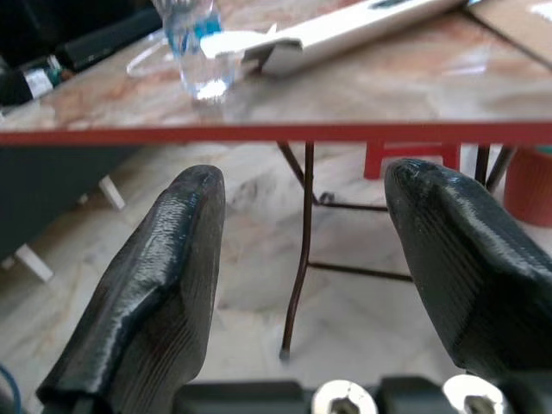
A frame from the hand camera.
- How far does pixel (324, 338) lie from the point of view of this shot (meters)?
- 0.894 m.
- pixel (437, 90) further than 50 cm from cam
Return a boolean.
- False
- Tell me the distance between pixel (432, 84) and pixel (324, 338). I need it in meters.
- 0.768 m.
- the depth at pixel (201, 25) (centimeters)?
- 29.1 cm.
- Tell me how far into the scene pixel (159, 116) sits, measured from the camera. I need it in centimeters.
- 35.7 cm.
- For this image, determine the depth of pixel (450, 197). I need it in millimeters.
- 66 mm.
